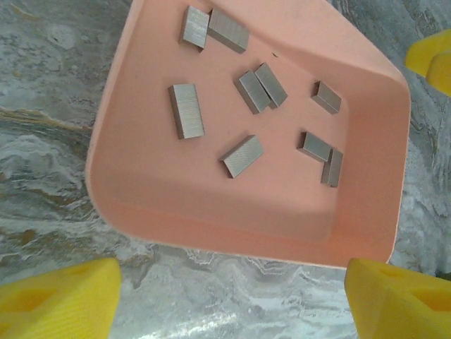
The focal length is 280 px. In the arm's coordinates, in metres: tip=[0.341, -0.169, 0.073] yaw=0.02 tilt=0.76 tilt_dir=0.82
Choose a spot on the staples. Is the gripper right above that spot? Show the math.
Staples: at (186, 111)
Spot straight below the gripper: (171, 245)
Gap right in the image ≈ 0.003 m
Gap up in the image ≈ 0.068 m
Image right, in the arm's axes = (cos(yaw), sin(yaw)) = (cos(0.02), sin(0.02)) = (1.000, 0.020)
Image up, in the arm's axes = (-sin(yaw), cos(yaw)) = (-0.020, 1.000)
Move = gap right × image right + gap up × image up = 0.003 × (1.000, 0.020) + 0.068 × (-0.020, 1.000) = (0.002, 0.068) m
New position = tip + move = (0.341, -0.169) + (0.002, 0.068) = (0.343, -0.101) m
Distance to move = √(0.002² + 0.068²) = 0.068 m
Lined up (within 0.02 m)? 0.068 ≥ 0.02, so no
